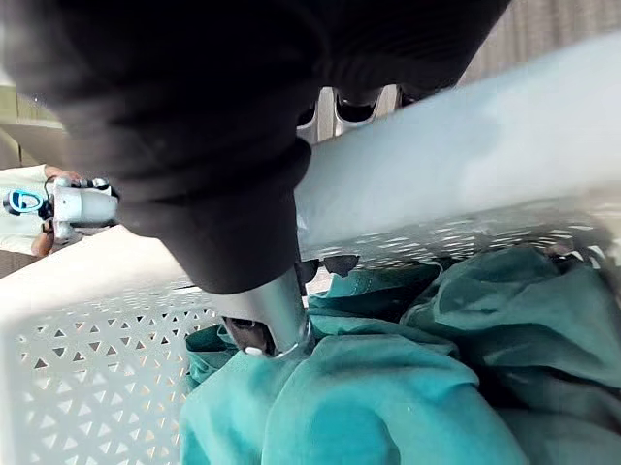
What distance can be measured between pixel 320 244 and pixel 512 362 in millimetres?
75

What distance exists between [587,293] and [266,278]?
0.315 feet

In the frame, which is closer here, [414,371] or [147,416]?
[414,371]

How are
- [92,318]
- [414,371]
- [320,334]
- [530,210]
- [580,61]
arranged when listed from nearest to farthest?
[580,61]
[530,210]
[414,371]
[320,334]
[92,318]

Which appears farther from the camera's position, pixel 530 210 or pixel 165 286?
pixel 165 286

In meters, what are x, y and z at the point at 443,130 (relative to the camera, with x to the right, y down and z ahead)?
(0.025, -0.021, 0.053)

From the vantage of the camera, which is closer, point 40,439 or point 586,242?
point 586,242

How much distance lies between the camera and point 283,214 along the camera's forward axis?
0.201 feet

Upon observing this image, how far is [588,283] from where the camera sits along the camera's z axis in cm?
8.8

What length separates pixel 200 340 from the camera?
8.80 inches

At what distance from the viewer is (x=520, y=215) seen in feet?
0.22

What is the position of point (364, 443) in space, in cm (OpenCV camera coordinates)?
(1.8, 5.8, 8.5)

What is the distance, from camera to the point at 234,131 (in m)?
0.05

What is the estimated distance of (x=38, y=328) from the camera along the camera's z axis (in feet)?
0.51

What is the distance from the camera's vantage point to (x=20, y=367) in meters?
0.15

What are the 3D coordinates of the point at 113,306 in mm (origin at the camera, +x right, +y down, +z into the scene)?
(-110, 37, 169)

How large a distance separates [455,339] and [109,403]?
0.659 feet

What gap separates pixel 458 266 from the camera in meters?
0.11

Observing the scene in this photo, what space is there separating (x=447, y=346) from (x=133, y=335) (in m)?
0.19

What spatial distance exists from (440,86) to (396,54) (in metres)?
0.02

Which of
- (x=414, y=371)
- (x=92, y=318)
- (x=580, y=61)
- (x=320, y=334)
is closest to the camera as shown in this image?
(x=580, y=61)

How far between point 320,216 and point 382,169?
0.02m

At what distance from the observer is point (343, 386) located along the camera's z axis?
89 mm
